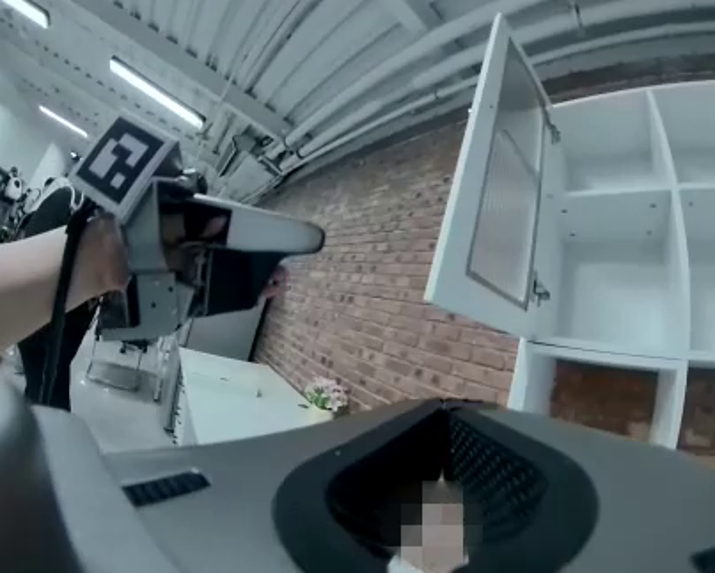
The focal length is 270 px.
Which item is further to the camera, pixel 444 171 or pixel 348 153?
pixel 348 153

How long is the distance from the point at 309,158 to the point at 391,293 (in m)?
1.746

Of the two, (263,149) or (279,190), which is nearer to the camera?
(263,149)

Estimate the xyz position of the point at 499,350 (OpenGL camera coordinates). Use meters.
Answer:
(0.434, -0.211, -0.751)

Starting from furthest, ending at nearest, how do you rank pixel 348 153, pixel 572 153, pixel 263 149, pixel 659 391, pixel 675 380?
pixel 263 149 > pixel 348 153 > pixel 572 153 > pixel 659 391 > pixel 675 380

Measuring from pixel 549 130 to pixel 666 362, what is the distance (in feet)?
1.977

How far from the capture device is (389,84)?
1.506 metres

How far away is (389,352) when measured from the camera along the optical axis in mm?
1121

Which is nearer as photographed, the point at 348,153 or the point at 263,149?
the point at 348,153

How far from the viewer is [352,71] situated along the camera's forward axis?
5.584ft

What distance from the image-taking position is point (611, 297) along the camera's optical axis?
0.469m

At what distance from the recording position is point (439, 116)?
140.9 cm

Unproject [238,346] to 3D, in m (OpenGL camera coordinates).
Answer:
(-0.927, -0.461, -2.107)

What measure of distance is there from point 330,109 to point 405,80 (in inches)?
21.40

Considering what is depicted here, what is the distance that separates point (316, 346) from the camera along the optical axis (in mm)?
1558

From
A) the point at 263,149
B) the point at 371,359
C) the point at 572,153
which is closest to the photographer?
the point at 572,153

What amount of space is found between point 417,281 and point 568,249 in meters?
0.630

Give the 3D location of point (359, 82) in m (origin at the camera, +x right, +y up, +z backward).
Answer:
(-0.060, 1.197, -1.373)

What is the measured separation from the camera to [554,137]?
19.93 inches

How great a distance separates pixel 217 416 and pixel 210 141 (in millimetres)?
3913

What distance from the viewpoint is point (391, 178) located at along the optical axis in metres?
1.541

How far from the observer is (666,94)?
0.259 metres

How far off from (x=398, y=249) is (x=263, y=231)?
111.6 cm
